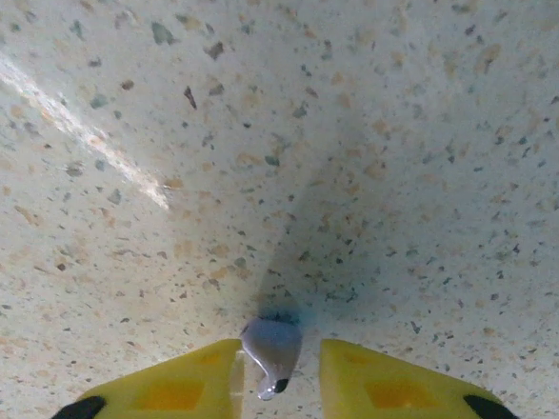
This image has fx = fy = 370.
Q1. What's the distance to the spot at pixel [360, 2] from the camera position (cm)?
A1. It's about 6.7 cm away.

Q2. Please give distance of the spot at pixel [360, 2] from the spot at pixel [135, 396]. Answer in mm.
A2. roughly 80 mm

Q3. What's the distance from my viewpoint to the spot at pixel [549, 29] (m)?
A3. 0.070 m, roughly.

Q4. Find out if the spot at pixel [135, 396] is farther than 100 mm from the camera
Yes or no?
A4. no

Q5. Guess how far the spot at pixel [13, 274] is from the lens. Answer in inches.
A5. The spot at pixel [13, 274] sits about 3.6 in away.

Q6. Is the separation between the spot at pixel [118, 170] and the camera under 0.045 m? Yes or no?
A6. no

